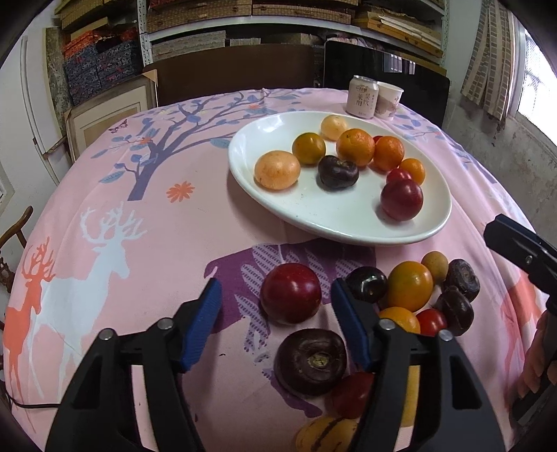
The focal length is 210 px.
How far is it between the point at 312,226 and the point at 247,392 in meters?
0.114

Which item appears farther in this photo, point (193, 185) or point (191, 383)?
point (193, 185)

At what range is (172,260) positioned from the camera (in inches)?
6.34

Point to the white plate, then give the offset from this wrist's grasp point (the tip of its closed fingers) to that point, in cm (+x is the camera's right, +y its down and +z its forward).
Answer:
(432,228), offset (13.1, -3.6, 1.3)

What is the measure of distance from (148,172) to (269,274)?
0.229 meters

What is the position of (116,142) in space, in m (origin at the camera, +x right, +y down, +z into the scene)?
(-0.327, -0.179, 0.325)

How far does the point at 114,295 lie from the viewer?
0.439 ft

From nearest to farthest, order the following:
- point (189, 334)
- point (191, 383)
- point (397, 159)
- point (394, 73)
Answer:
point (189, 334), point (191, 383), point (397, 159), point (394, 73)

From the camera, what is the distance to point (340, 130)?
0.878 feet

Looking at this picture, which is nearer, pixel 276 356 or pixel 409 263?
pixel 276 356

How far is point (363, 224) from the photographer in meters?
0.178

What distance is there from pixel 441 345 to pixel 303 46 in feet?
4.064

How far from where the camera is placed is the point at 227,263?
0.162m

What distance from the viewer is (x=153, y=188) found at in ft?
0.726

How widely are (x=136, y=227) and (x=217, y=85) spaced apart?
3.321 ft

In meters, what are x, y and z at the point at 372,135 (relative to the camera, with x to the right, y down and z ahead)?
(0.149, -0.144, 0.281)

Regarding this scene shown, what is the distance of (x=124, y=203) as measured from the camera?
0.204m

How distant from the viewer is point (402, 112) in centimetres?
43.2
